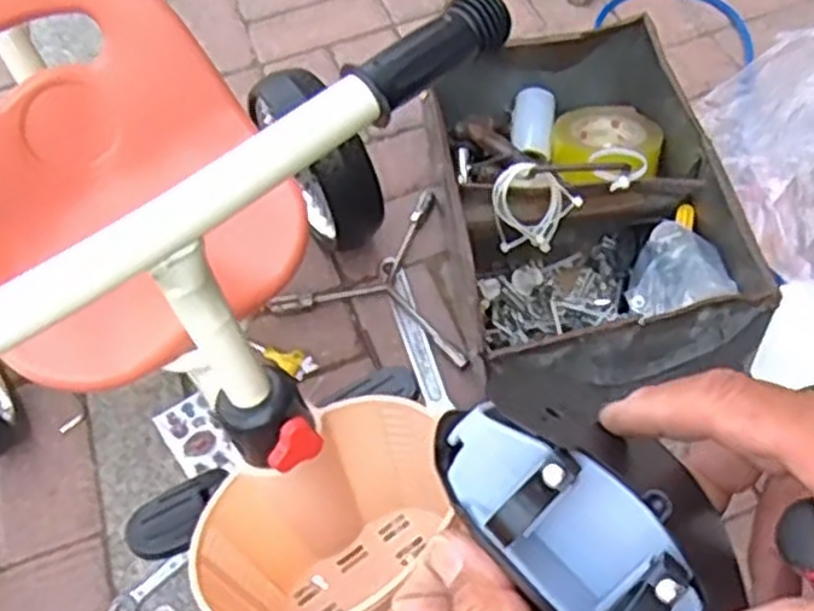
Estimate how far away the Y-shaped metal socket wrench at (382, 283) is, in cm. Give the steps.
Edge pixels: (267, 305), (468, 365)
Physical size across the line of sight ≈ 23.9 cm
Size in pixels = √((468 − 267)² + (365 − 305)²) = 210 px
Focal length ≈ 870 px
Distance from the camera = focal length × physical size ÷ size in pixels = 870 × 23.9 ÷ 210 = 99.0 cm
